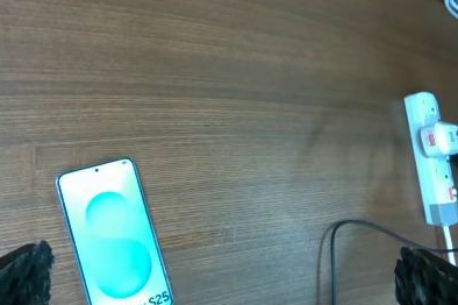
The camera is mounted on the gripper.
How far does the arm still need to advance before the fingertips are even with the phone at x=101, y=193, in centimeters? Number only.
20.6
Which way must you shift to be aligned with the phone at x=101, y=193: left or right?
left
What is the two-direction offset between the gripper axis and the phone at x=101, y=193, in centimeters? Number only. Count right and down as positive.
(-11.4, 12.5)
